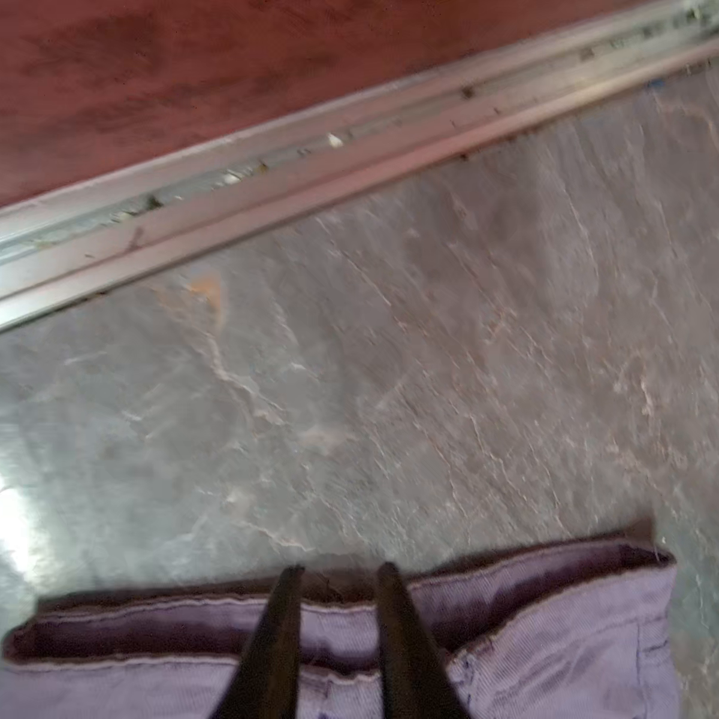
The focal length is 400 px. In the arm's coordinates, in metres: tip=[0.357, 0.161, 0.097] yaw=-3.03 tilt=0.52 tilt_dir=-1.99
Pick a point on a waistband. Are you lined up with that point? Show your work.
Waistband: at (547, 636)
Spot straight below the gripper: (281, 476)
Error right in the image ≈ 0.131 m
Error up in the image ≈ -0.082 m
Image right, in the arm's axes = (cos(yaw), sin(yaw)) = (cos(-3.03), sin(-3.03)) = (-0.994, -0.111)
Image up, in the arm's axes = (-sin(yaw), cos(yaw)) = (0.111, -0.994)
Move = error right · image right + error up · image up = 0.131 · (-0.994, -0.111) + (-0.082) · (0.111, -0.994) = (-0.139, 0.067) m
New position = tip + move = (0.357, 0.161) + (-0.139, 0.067) = (0.218, 0.228) m
Distance to move = √((-0.139)² + 0.067²) = 0.154 m
Lined up (within 0.02 m)? 0.154 ≥ 0.02, so no
